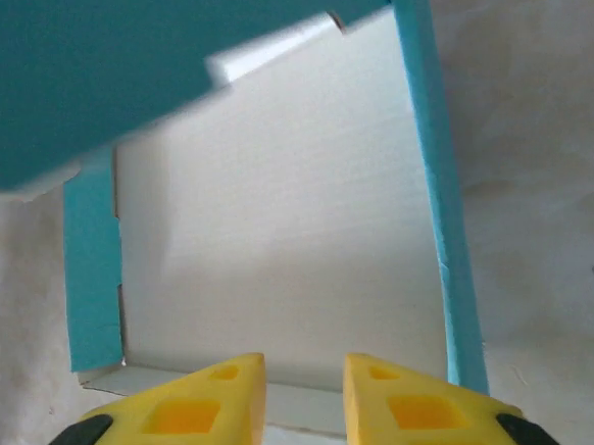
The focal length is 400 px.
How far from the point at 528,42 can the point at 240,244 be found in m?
0.140

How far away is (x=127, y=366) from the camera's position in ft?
0.747

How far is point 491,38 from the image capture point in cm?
14.1

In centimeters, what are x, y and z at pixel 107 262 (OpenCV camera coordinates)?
(-11.0, 2.3, 23.3)

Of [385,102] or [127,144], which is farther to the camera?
[127,144]

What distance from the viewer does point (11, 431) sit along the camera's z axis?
28.6 cm

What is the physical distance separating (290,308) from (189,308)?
0.061 meters

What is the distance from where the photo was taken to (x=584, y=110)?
0.411 feet

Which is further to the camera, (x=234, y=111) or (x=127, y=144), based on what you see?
(x=127, y=144)

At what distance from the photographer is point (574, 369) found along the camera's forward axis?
123 mm

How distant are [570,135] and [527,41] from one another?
0.036m

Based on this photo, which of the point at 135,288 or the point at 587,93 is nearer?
the point at 587,93

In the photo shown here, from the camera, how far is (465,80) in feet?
0.473

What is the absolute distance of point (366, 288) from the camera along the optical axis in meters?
0.159

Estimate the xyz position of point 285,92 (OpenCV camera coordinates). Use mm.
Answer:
(-5, -60, 184)

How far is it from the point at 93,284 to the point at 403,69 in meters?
0.197

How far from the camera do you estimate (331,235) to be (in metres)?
0.168

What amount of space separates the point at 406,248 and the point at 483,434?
0.097 metres

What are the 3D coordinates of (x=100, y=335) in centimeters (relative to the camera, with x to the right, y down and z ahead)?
(-11.0, 6.3, 22.6)

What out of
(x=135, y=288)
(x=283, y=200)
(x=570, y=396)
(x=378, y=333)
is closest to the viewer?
(x=570, y=396)

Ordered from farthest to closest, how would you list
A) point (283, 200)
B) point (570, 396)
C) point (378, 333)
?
point (283, 200) → point (378, 333) → point (570, 396)

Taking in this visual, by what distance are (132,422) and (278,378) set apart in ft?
0.398

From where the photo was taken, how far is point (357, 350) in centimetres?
15.9
